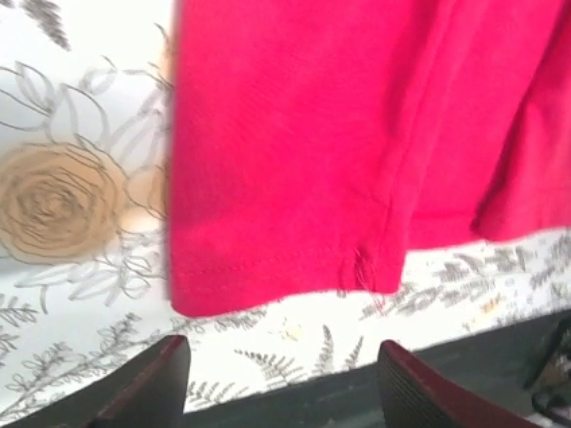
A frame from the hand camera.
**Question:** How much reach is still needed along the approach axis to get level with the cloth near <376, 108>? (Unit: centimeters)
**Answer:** 7.4 centimeters

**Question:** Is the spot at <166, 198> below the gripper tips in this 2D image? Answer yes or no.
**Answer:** No

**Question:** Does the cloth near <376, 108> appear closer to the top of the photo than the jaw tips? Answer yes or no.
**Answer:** Yes

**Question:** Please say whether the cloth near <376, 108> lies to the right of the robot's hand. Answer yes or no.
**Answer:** Yes

